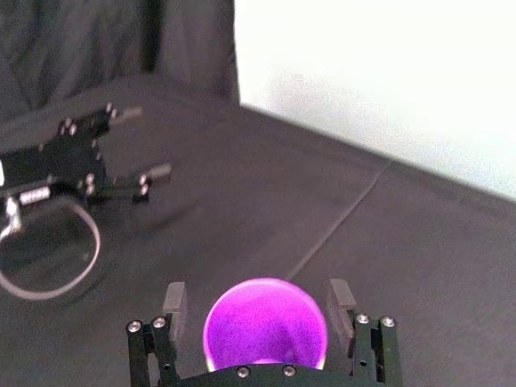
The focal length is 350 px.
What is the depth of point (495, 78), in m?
0.565
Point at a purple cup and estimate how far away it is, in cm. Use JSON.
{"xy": [265, 320], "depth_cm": 23.0}
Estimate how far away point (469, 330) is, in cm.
28.1
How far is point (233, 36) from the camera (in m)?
0.780
